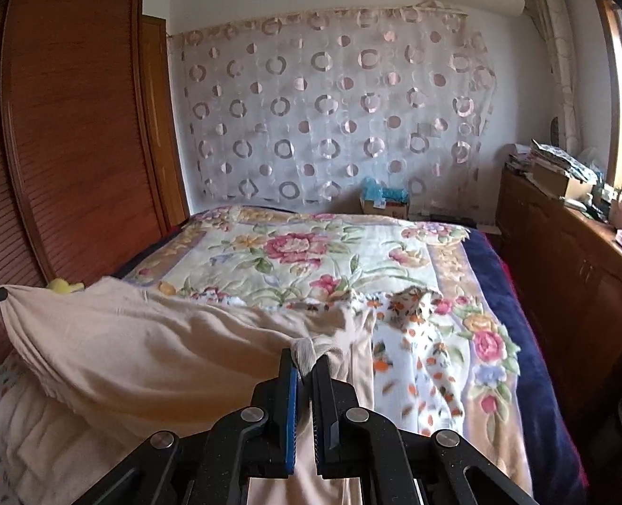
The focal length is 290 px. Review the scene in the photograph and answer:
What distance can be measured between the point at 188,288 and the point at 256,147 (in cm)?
137.6

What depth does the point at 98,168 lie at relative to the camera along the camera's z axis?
907 millimetres

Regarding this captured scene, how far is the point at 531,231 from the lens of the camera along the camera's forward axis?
128.7 centimetres

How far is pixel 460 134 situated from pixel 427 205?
0.581 m

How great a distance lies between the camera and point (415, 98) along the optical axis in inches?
65.55

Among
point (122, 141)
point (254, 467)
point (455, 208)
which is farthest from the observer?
point (455, 208)

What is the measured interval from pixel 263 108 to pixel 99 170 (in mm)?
1288

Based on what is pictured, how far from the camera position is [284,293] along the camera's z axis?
99.4cm

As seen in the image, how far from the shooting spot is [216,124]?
2000 mm

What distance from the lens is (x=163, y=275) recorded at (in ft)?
3.548

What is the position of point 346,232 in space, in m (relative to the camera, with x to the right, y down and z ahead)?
(0.167, -0.097, 1.385)

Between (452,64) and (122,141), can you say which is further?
(452,64)

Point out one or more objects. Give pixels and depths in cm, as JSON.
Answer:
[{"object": "floral quilt", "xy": [296, 255], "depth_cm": 121.3}, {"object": "wooden wardrobe", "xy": [68, 150], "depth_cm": 73.8}]

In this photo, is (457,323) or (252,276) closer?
(457,323)

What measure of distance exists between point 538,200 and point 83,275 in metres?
2.143

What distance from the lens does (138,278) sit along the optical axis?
105.0 cm

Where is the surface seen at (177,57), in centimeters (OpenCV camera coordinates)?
(-100.5, -154.3, 174.1)

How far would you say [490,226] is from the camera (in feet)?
6.205
